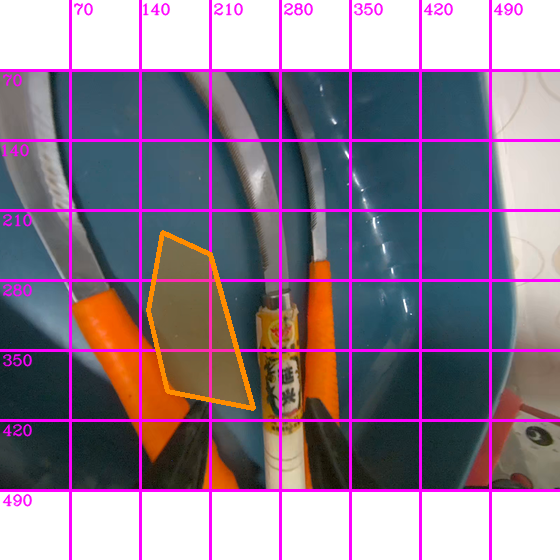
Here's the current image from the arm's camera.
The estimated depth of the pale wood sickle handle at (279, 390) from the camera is 122 mm.
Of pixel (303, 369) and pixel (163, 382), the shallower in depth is pixel (163, 382).
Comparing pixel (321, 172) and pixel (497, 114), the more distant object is pixel (497, 114).
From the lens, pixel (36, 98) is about 69 mm away.
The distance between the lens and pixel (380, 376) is 198 mm.
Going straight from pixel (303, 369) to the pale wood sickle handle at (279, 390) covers 35 mm.
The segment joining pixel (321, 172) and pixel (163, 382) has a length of 134 mm.
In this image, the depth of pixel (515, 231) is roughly 346 mm.
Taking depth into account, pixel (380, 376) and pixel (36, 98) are 241 mm apart.
